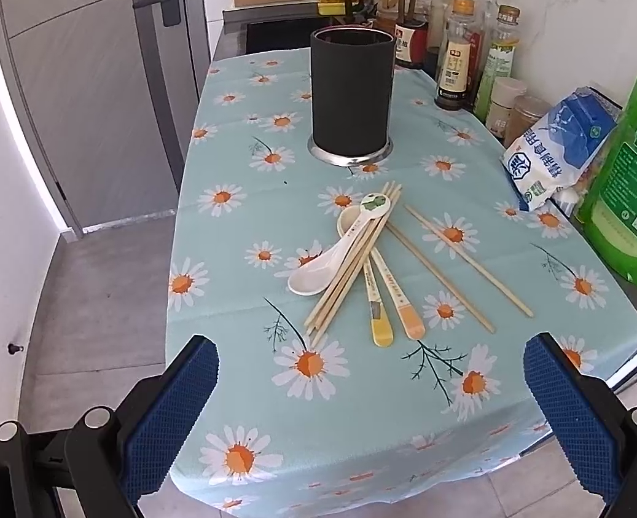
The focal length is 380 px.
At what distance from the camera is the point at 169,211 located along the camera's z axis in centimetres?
177.3

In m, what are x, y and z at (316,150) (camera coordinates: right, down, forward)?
(-0.005, -0.148, 0.505)

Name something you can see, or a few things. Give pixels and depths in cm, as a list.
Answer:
- door (84, 24): 102.8 cm
- blue-white bag (556, 148): 39.9 cm
- black cylindrical holder (351, 93): 42.1 cm
- white ceramic spoon (319, 273): 36.3 cm
- daisy tablecloth (250, 252): 39.4 cm

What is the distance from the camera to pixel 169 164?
1584 millimetres

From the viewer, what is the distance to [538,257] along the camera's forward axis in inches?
14.34

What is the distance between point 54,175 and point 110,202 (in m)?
0.330

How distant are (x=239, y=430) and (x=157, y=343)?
120.8cm

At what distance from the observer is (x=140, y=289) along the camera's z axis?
1.499 m

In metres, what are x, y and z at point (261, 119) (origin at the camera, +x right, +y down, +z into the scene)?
(-0.098, -0.226, 0.589)

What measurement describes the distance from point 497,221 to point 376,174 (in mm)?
164

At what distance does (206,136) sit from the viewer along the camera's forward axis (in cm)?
56.4

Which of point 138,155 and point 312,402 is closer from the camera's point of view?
point 312,402

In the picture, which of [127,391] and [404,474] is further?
[127,391]

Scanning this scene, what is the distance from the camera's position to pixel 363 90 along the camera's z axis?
16.47 inches

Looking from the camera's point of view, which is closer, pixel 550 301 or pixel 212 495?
pixel 212 495

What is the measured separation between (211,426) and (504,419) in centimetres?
24.3

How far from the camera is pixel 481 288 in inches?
13.57

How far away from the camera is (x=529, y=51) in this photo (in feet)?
1.536
